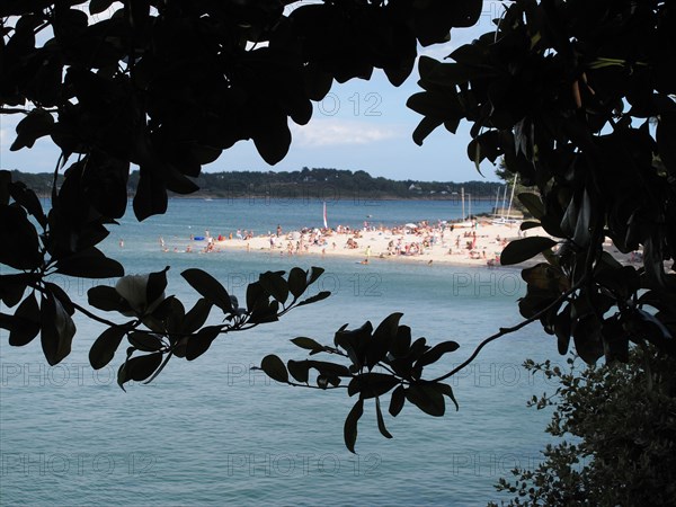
Would a ruler show the leaf at (55, 330) as wider than 0.2 ft? True or false? Answer: true
